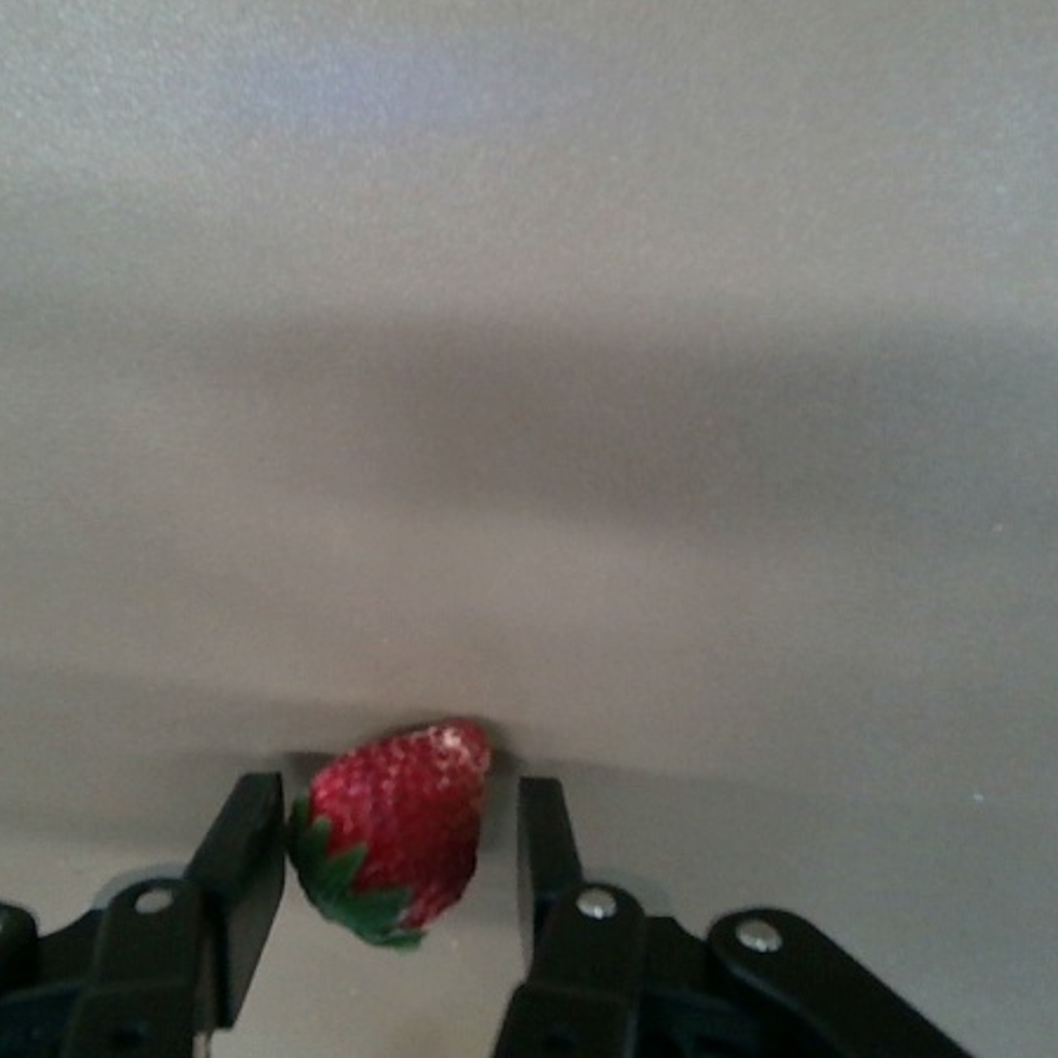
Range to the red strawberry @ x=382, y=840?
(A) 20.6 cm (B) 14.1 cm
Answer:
(B) 14.1 cm
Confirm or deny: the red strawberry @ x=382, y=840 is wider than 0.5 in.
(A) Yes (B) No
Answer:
(A) Yes
